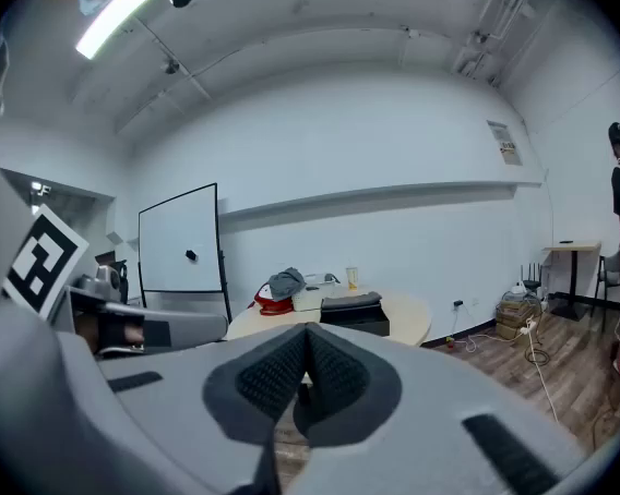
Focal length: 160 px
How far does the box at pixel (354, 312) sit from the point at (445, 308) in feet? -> 4.0
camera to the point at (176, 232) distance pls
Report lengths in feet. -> 4.1
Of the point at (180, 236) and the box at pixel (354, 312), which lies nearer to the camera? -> box at pixel (354, 312)
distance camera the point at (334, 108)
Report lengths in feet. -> 4.0
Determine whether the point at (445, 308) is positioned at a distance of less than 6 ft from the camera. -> Yes
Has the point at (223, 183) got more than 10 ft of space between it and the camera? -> No
